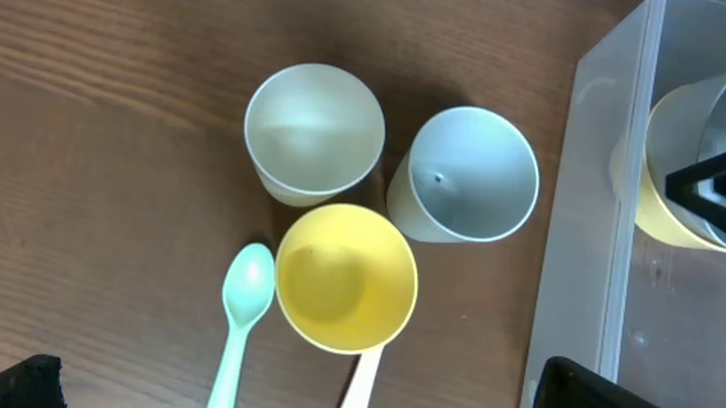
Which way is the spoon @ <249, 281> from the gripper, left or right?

Left!

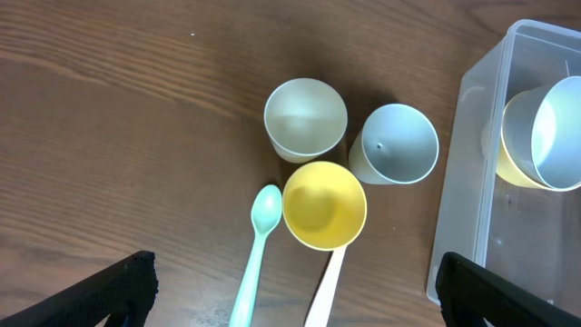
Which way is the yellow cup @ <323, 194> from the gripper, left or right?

Right!

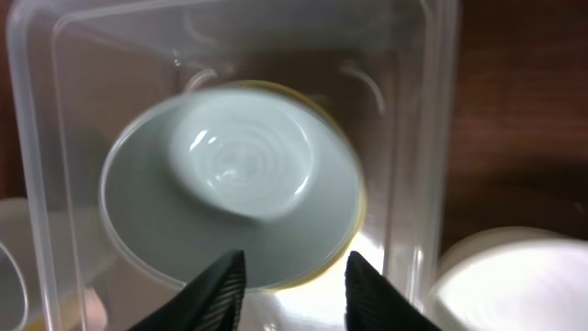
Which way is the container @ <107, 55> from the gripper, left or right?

Left!

